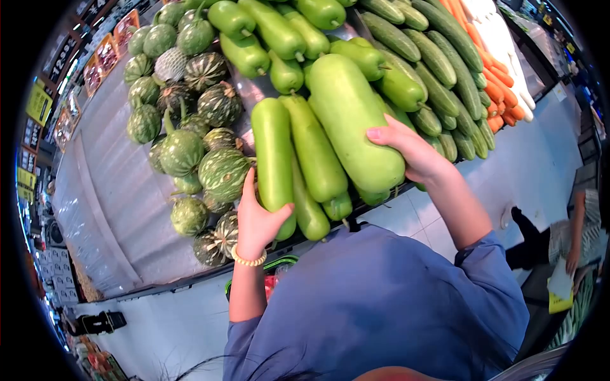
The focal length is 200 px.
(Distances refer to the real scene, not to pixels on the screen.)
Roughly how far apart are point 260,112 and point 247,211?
0.181 meters

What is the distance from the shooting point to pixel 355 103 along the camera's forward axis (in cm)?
21.0

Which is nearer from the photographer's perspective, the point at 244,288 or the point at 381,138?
the point at 381,138

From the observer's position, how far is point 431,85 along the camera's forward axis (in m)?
0.336

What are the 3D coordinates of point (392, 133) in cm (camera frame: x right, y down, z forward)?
(8.4, -5.6, 19.4)

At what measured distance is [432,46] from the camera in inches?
11.99

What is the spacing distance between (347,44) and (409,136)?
0.816 ft

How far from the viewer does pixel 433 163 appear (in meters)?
0.204

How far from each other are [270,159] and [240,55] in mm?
226

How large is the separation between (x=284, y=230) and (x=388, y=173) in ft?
0.659

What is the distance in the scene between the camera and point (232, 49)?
30.7 centimetres

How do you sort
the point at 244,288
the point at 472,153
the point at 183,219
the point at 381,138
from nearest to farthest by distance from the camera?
the point at 381,138
the point at 244,288
the point at 183,219
the point at 472,153

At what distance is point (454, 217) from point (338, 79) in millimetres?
264

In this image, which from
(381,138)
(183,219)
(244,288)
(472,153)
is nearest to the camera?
(381,138)

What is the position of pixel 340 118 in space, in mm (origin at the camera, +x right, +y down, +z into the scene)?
(31, -77, 218)

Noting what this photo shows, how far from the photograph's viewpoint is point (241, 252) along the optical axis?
0.283 meters

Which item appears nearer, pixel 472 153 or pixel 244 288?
pixel 244 288

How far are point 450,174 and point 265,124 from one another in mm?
308

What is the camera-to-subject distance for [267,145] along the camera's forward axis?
335 mm

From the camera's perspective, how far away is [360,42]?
1.218 ft

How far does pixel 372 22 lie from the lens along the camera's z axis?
34.2cm

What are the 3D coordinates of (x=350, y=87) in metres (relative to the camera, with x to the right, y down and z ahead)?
(0.042, -0.114, 0.208)

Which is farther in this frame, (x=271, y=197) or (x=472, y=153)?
(x=472, y=153)
